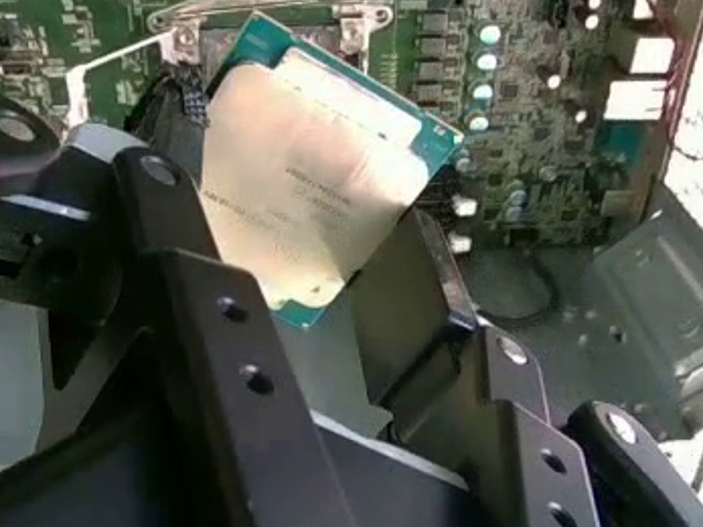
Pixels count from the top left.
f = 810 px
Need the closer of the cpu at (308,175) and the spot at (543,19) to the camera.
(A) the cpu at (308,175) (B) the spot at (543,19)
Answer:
(A)
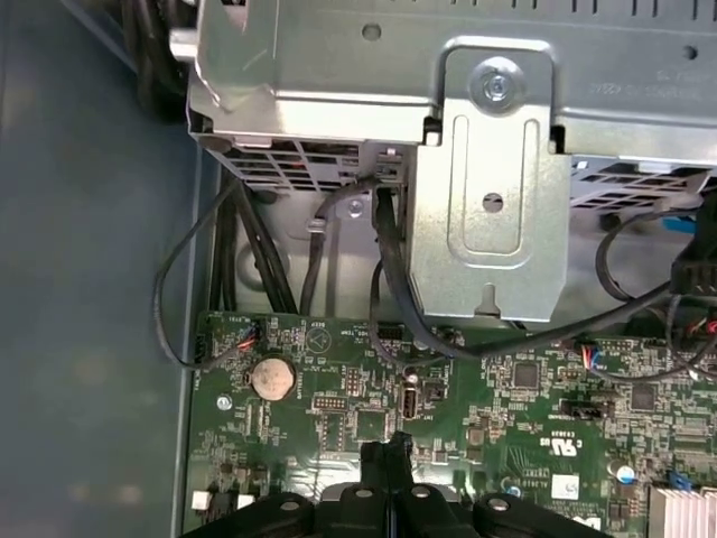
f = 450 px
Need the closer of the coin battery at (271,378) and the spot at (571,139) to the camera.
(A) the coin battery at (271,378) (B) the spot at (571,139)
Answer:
(B)
